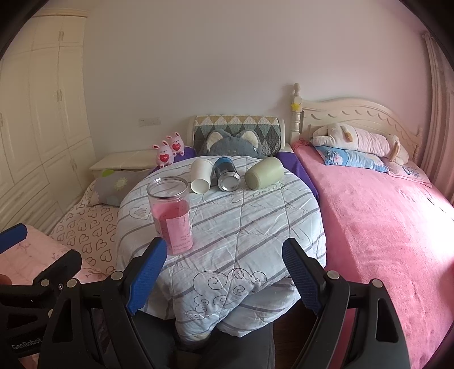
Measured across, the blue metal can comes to 2.2in.
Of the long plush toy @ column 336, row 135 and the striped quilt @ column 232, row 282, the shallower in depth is the striped quilt.
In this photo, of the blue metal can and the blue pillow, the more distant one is the blue pillow.
